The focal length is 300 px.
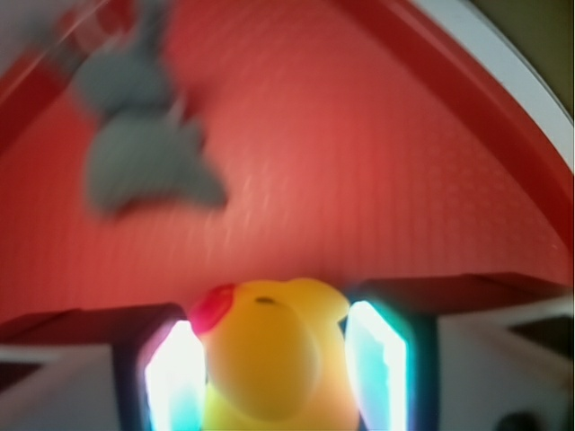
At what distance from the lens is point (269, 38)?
13.8 centimetres

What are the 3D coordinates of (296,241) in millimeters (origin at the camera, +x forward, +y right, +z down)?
(132, 10, 9)

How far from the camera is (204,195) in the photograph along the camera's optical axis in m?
0.12

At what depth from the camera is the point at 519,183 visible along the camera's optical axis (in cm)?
13.7

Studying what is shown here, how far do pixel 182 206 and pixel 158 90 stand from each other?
0.05 metres

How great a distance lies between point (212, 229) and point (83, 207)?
0.195 feet

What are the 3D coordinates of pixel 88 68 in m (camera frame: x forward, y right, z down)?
(0.095, -0.063, -0.051)

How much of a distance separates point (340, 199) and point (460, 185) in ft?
0.19

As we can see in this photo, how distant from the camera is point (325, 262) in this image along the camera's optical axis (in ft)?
0.43

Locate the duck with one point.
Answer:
(270, 360)

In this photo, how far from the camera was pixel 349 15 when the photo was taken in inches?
5.43

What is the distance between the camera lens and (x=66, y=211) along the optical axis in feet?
0.42

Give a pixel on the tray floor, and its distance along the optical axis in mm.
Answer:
(359, 180), 135 mm

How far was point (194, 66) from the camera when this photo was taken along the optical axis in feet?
0.44

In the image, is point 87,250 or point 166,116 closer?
point 166,116

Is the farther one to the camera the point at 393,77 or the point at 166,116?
the point at 393,77

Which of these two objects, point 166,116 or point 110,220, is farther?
point 110,220

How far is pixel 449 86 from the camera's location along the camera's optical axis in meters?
0.13

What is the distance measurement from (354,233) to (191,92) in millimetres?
98
